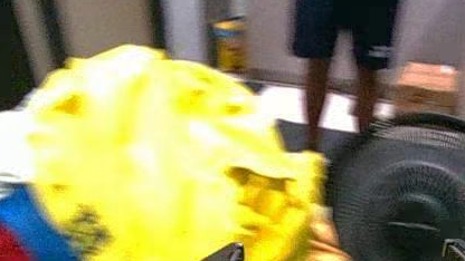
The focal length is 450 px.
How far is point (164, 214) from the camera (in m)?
0.35
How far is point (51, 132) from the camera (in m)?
0.37
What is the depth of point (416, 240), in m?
0.67
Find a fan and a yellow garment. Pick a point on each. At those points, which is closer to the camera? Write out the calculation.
Fan: at (425, 180), depth ≈ 66.4 cm
Yellow garment: at (161, 164), depth ≈ 36.2 cm
Comparison: 36.2 < 66.4
Closer to the camera: yellow garment
